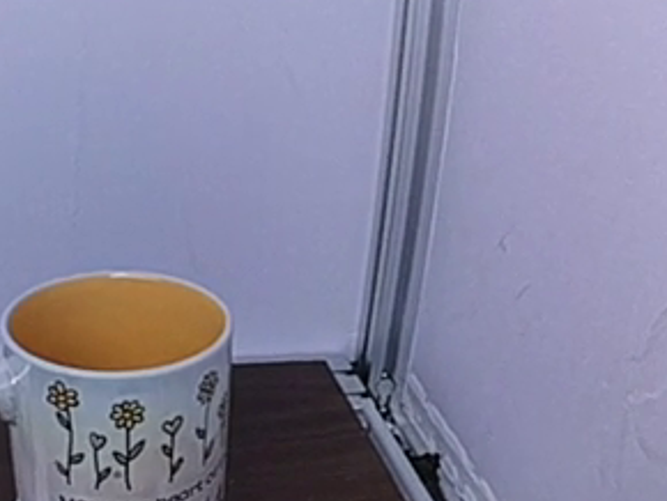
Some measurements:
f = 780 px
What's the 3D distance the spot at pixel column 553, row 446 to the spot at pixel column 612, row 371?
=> 0.063 metres
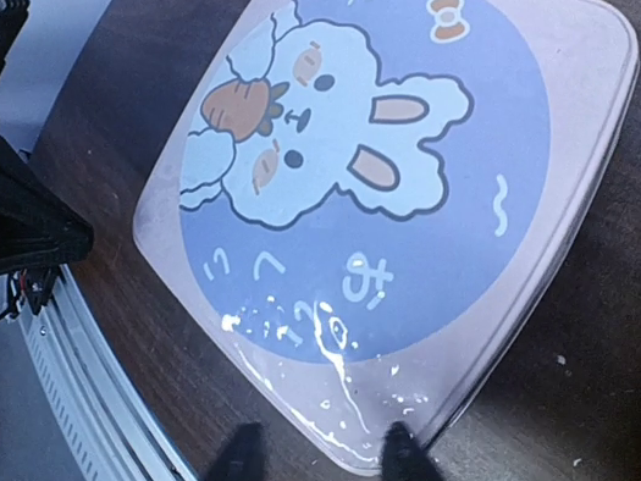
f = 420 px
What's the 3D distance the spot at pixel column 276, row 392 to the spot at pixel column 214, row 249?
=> 0.065 metres
